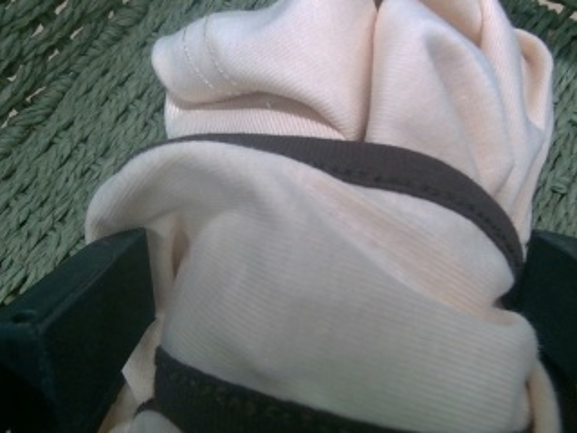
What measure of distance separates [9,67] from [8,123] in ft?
0.066

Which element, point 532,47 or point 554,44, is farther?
point 554,44

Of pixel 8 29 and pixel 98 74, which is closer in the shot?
pixel 8 29

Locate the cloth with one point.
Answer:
[341, 298]

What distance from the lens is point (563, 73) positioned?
13.2 cm

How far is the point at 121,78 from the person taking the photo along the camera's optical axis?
139 mm

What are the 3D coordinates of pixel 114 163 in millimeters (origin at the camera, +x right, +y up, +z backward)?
(-57, 17, -130)

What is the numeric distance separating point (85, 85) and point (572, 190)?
0.543ft

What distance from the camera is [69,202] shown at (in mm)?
127

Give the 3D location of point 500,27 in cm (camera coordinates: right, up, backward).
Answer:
(4.7, 4.1, -8.4)

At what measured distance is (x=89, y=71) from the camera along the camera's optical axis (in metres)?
0.141

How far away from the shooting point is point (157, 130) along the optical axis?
133mm

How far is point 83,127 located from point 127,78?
2.3cm

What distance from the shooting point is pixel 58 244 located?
12.2 centimetres

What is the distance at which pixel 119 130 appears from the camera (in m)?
0.134

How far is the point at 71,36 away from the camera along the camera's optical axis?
13.4cm

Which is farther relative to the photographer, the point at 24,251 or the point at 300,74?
the point at 24,251
